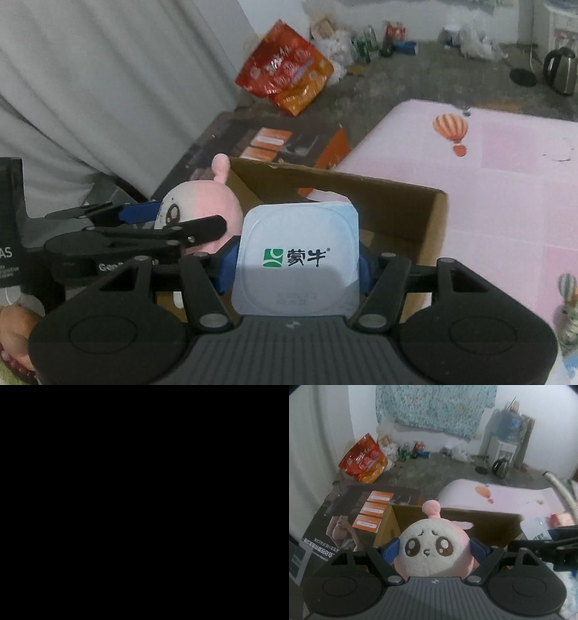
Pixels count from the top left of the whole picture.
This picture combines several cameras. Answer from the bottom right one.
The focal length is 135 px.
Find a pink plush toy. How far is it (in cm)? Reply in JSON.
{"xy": [434, 547], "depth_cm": 12.1}
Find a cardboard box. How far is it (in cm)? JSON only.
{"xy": [487, 524], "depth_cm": 28.4}
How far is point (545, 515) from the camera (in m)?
0.426
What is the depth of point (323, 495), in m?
0.987
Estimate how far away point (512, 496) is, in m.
0.486
